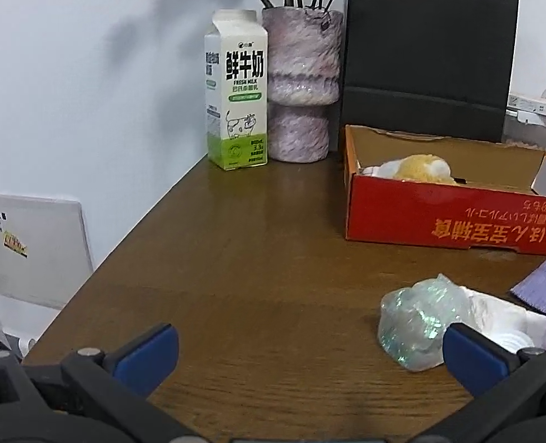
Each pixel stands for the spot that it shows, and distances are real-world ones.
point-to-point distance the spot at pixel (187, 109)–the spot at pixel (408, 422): 0.680 m
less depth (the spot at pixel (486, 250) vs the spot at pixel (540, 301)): the spot at pixel (540, 301)
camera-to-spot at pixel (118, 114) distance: 0.783 m
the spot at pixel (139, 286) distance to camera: 0.341 m
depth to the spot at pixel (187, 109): 0.756 m
